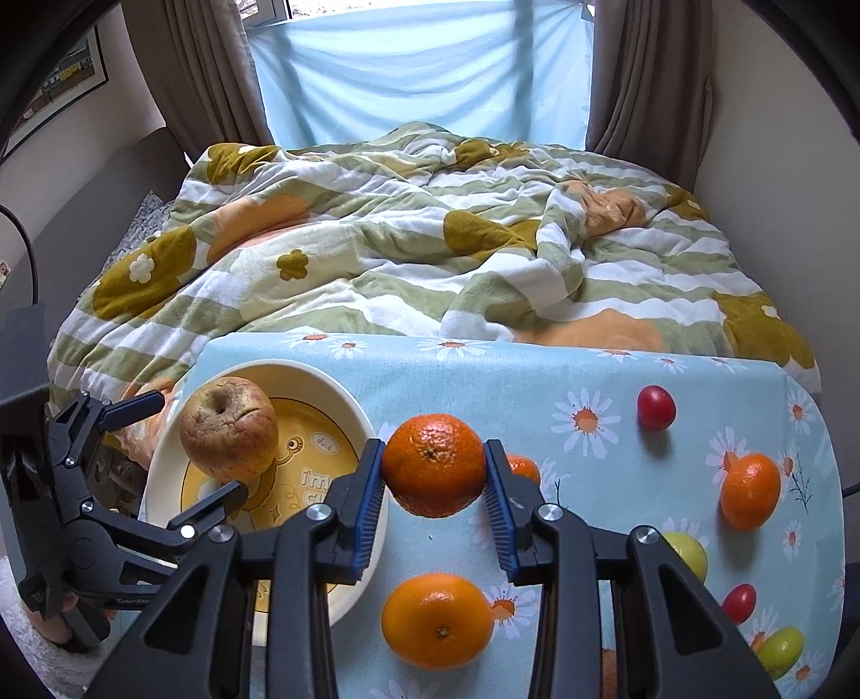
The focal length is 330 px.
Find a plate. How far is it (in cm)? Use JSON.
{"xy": [343, 414], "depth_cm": 21.2}
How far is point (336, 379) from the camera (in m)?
0.257
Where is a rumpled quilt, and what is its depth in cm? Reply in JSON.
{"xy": [408, 242], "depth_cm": 59.0}
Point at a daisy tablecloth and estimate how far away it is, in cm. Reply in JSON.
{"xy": [538, 370], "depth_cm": 24.6}
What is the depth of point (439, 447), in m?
0.102
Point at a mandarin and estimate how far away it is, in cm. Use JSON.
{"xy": [434, 463], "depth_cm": 9.9}
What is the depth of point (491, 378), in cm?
24.6
